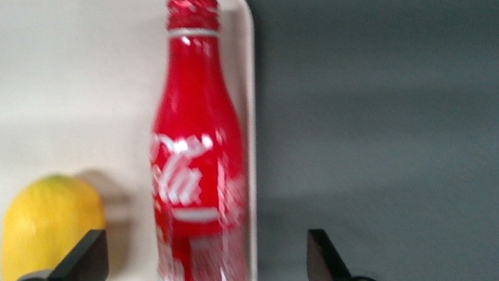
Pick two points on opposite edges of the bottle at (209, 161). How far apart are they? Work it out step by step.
Actual span ≈ 4.9 cm
Endpoints: (151, 165), (244, 160)
Span in pixels = √((244 - 151)² + (165 - 160)²) = 93 px
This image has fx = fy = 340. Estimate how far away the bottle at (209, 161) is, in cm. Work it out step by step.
Distance = focal length × actual span / span in pixels = 340 × 4.9 / 93 = 17.9 cm
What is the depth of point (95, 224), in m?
0.200
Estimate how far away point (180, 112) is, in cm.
16.7
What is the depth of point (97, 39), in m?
0.214
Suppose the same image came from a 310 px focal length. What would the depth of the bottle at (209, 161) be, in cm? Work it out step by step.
Distance = focal length × actual span / span in pixels = 310 × 4.9 / 93 = 16.3 cm
